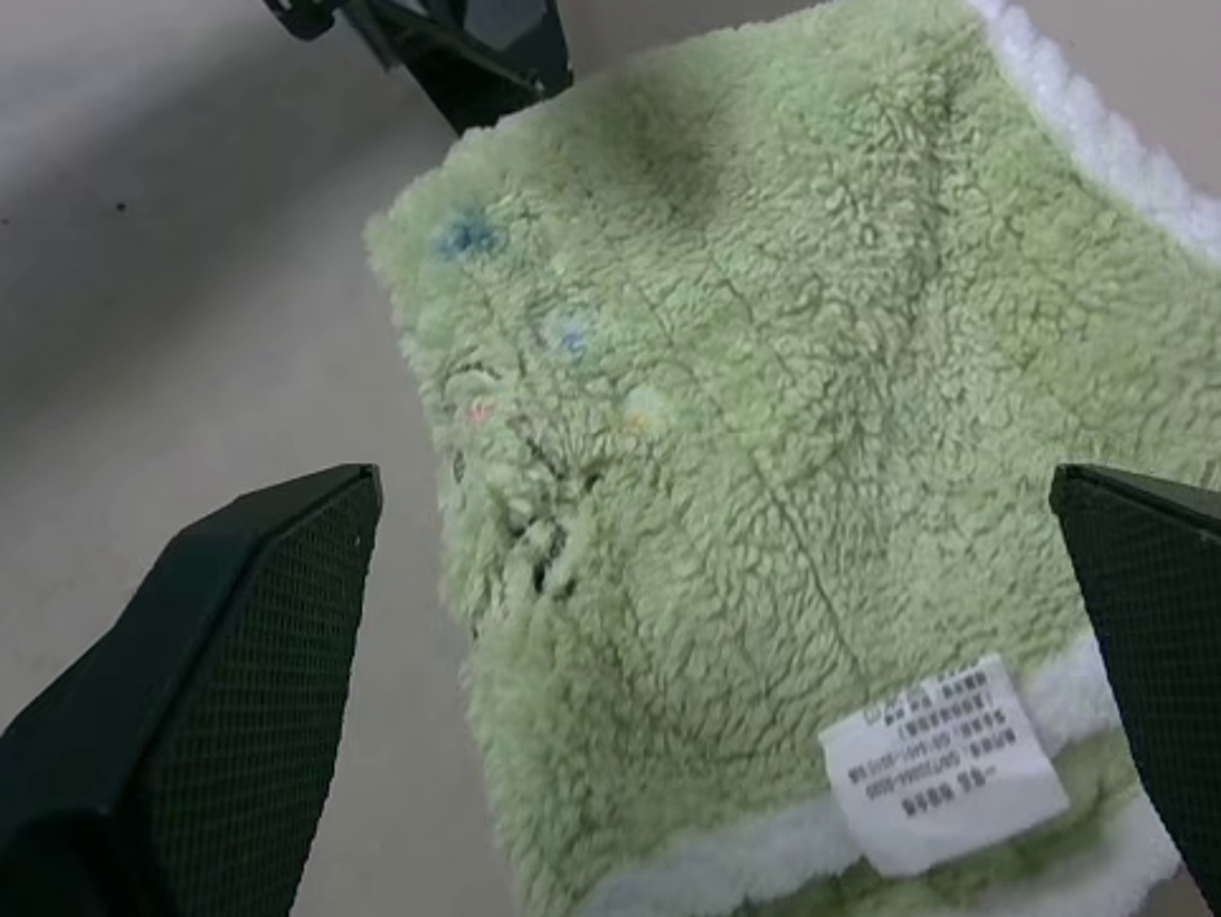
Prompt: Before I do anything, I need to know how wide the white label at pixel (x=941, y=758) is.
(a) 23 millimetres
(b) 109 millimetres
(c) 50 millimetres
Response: a

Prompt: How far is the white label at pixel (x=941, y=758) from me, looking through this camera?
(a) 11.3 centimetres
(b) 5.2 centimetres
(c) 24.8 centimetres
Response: a

